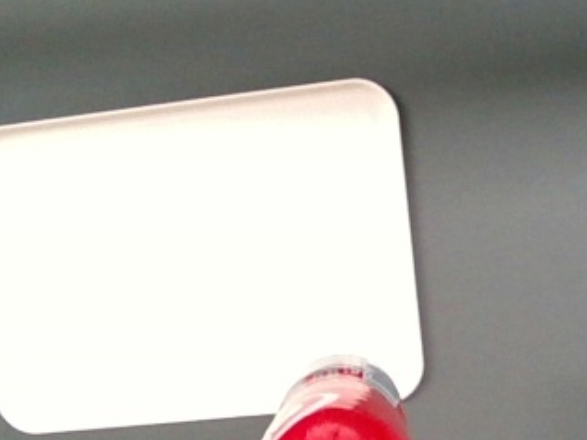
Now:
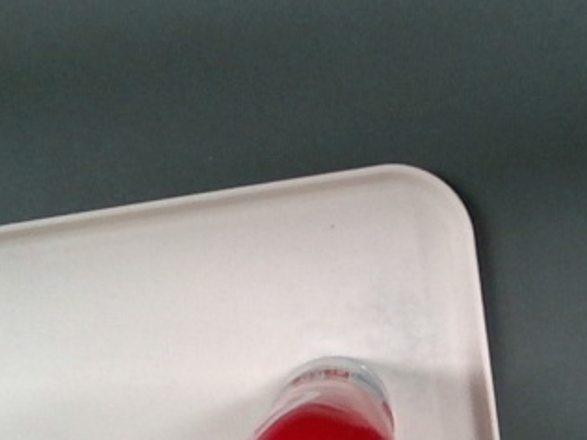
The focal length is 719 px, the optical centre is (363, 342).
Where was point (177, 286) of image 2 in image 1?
[239, 143]
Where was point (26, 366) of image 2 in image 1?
[154, 186]
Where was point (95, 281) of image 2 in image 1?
[195, 139]
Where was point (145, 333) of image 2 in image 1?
[220, 168]
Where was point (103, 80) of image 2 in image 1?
[204, 30]
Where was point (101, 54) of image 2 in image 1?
[203, 15]
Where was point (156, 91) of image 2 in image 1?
[232, 36]
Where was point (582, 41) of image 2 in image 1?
[460, 16]
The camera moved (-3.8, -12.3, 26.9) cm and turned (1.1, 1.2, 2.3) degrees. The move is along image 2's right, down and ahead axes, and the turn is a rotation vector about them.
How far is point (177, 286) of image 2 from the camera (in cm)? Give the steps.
Same point in image 1: (239, 143)
Lens distortion: small
Without the rotation = (239, 143) rotated by (-1.1, -1.2, -2.3) degrees = (216, 162)
Shift in y = 162 - 286 = -124 px
Pixels from centre = 162 - 342 = -180 px
Depth = (focal length * move down - pixels from centre * move ahead) / shift = (719 * (-12.3) - (-180) * 26.9) / (-124) = (-8843.7 - (-4842)) / (-124) = -4001.7 / (-124) = 32.3 cm
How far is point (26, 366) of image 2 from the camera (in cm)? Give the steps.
Same point in image 1: (154, 186)
Lens distortion: small
Without the rotation = (154, 186) rotated by (-1.1, -1.2, -2.3) degrees = (133, 208)
Shift in y = 208 - 366 = -158 px
Pixels from centre = 208 - 342 = -134 px
Depth = (focal length * move down - pixels from centre * move ahead) / shift = (719 * (-12.3) - (-134) * 26.9) / (-158) = (-8843.7 - (-3604.6)) / (-158) = -5239.1 / (-158) = 33.2 cm
